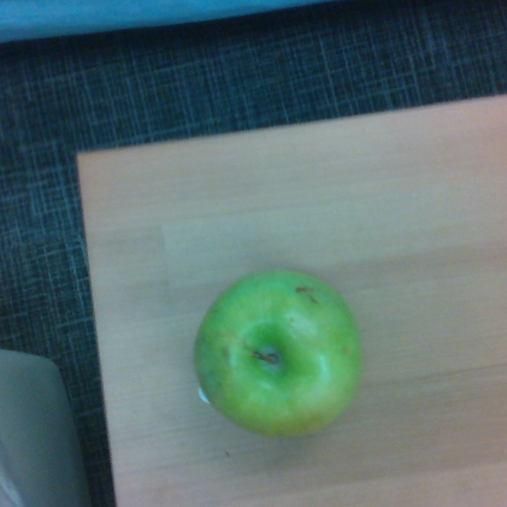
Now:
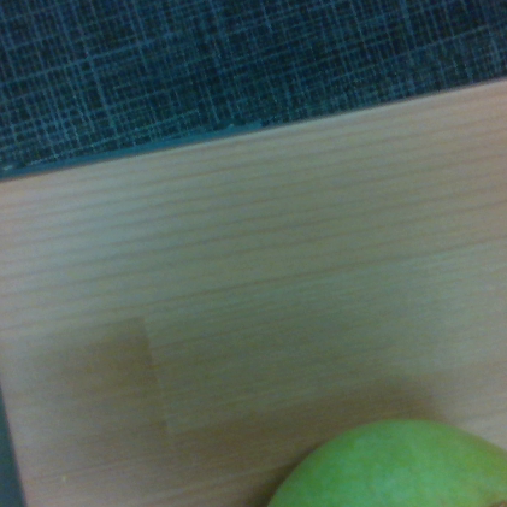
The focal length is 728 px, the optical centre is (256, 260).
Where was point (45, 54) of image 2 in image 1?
[118, 130]
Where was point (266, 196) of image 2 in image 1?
[229, 170]
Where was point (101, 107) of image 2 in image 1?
hidden
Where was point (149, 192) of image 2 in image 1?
[171, 164]
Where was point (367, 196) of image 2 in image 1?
[281, 174]
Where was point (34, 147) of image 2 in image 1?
hidden
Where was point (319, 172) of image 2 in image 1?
[257, 160]
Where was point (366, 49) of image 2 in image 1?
hidden
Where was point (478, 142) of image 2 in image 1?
[340, 151]
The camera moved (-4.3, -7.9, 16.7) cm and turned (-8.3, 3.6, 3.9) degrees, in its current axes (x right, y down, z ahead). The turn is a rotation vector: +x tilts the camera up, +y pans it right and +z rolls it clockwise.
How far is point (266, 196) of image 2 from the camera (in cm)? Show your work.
In image 1: (229, 170)
Lens distortion: small
Without the rotation = (229, 170) rotated by (8.3, -3.6, -3.9) degrees = (172, 63)
Parallax in y = 63 - 196 = -133 px
Pixels from centre = 63 - 260 = -197 px
Depth = (focal length · move down - pixels from centre · move ahead) / parallax = (728 · (-7.9) - (-197) · 16.7) / (-133) = (-5751.2 - (-3289.9)) / (-133) = -2461.3 / (-133) = 18.5 cm
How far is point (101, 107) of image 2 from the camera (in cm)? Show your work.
In image 1: hidden, so can't triangulate
Depth by eye ≈ 65.0 cm
